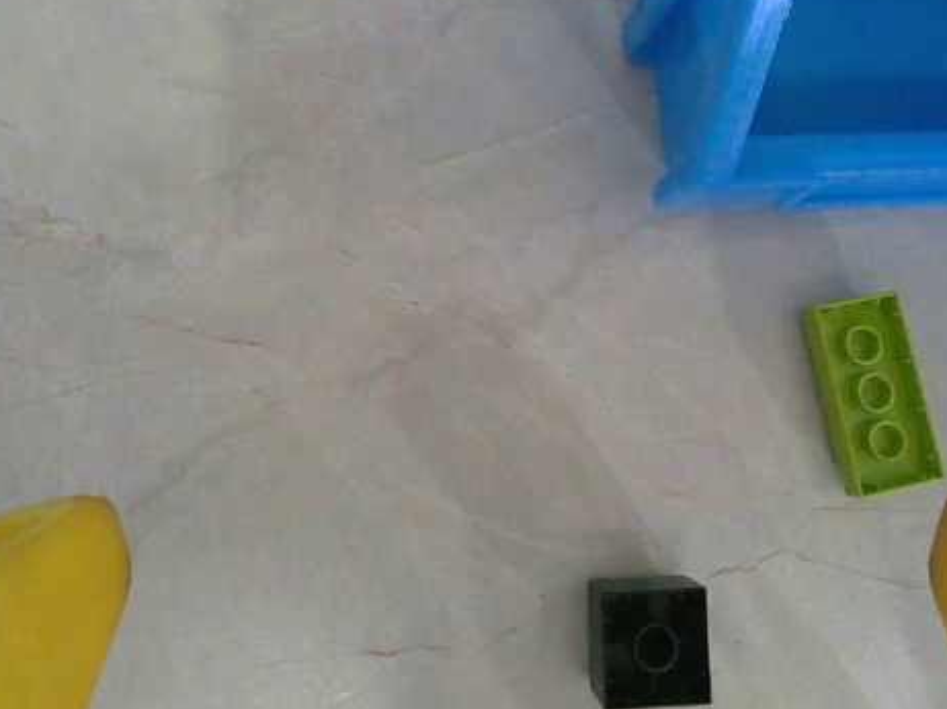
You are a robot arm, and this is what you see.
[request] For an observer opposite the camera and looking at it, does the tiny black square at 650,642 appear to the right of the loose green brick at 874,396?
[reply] yes
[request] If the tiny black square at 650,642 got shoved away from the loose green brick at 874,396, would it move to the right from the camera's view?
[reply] no
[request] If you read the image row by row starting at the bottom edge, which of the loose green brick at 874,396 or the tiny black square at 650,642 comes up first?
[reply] the tiny black square
